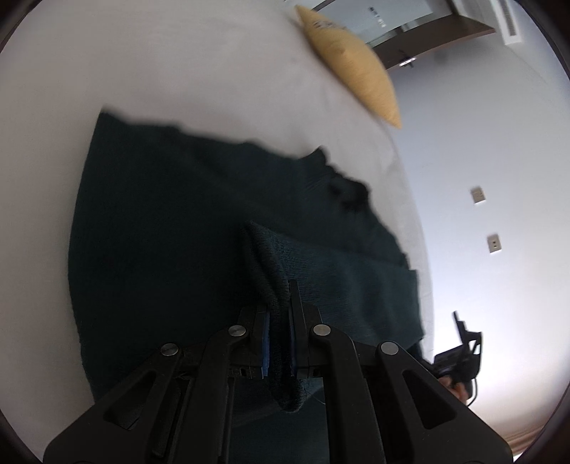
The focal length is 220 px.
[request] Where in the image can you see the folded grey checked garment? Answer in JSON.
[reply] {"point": null}
